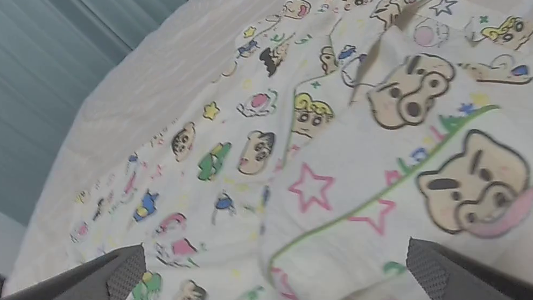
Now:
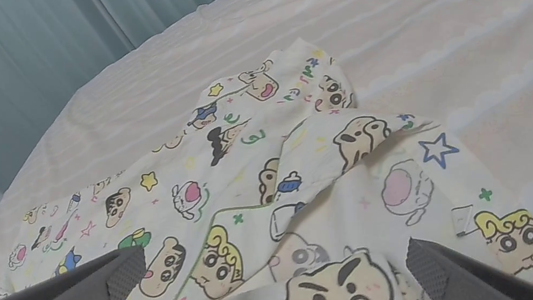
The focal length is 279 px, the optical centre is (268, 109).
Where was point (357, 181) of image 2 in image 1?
[396, 33]
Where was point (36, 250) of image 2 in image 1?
[101, 217]
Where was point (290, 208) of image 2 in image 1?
[356, 61]
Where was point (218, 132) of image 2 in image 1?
[268, 52]
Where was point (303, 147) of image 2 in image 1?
[348, 30]
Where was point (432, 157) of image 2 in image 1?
[441, 11]
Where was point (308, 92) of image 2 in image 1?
[335, 5]
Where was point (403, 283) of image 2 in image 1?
[453, 62]
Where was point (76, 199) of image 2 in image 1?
[133, 159]
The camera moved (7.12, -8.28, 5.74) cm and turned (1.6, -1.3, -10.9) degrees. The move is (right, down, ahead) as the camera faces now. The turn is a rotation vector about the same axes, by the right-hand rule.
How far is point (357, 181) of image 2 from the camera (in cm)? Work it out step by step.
In image 1: (396, 33)
Lens distortion: too large to triangulate
Depth ≈ 16.7 cm
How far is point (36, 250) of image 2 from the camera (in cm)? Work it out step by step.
In image 1: (101, 217)
Lens distortion: too large to triangulate
Depth ≈ 30.5 cm
